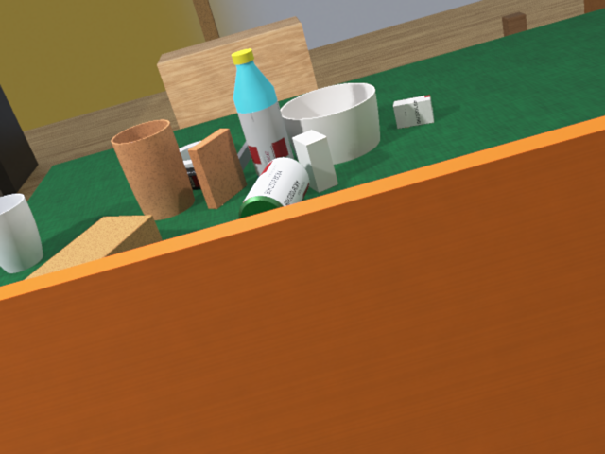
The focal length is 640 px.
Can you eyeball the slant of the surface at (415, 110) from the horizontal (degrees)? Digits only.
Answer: 90
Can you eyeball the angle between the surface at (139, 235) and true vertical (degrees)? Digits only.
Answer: 0
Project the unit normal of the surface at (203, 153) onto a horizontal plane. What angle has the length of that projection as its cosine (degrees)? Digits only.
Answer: 0
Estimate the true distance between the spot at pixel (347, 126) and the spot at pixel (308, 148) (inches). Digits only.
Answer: 4.2
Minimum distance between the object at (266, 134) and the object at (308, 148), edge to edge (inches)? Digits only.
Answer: 1.5
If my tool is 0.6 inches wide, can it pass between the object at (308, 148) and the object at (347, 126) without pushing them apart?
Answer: Yes
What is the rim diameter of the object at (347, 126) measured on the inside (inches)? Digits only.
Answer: 5.9
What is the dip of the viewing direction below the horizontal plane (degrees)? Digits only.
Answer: 26
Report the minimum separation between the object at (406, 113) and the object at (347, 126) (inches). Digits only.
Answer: 1.1
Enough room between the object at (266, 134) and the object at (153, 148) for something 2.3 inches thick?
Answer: Yes
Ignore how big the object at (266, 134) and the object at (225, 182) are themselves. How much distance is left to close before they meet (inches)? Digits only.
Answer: 0.8
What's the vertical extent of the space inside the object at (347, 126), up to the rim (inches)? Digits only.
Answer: 3.0
